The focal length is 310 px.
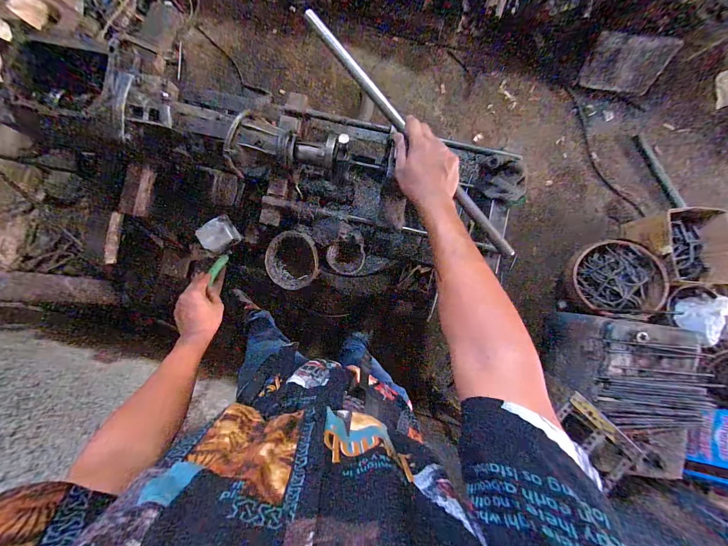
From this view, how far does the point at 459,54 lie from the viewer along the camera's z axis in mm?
1391

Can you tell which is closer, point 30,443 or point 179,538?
point 179,538

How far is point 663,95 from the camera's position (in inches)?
55.38

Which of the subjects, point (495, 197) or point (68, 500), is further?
point (495, 197)

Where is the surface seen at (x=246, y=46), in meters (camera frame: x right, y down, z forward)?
(-0.521, -1.005, 1.377)

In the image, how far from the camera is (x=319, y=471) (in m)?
0.274

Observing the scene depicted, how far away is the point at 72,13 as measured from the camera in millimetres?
1244

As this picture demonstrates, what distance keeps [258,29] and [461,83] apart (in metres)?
0.941

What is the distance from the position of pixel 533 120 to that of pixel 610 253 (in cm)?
69.5

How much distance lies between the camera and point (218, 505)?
0.215m

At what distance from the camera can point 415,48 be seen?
1.393m

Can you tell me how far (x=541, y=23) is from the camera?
128.6 centimetres

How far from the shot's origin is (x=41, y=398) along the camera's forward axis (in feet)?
2.583

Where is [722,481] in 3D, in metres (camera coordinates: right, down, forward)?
(1.345, 0.784, 1.165)

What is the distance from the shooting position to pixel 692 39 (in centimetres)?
125.2

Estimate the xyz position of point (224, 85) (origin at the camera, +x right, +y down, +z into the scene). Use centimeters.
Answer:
(-61.0, -82.0, 135.9)

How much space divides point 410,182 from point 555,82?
1.453 metres

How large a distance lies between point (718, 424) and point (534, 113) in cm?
143.3

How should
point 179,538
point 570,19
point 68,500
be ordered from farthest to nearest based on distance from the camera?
point 570,19 → point 68,500 → point 179,538

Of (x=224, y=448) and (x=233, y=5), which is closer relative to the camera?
(x=224, y=448)

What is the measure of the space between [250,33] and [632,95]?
1740 millimetres

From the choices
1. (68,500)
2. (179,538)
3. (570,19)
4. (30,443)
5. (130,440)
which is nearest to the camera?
(179,538)

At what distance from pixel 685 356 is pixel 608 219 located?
0.696m
